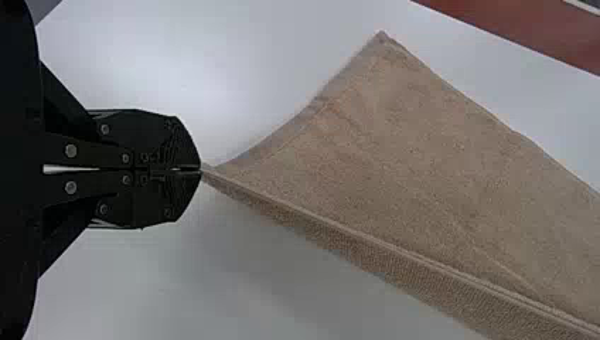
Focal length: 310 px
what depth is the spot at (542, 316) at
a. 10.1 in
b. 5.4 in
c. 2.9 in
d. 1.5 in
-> a
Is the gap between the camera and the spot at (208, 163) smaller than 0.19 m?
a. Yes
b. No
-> b
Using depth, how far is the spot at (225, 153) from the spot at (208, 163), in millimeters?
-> 17 mm
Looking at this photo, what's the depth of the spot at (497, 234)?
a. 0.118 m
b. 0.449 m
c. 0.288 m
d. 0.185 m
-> c
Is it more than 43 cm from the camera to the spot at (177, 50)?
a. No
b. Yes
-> a
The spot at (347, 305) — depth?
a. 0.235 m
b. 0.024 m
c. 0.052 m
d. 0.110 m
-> a
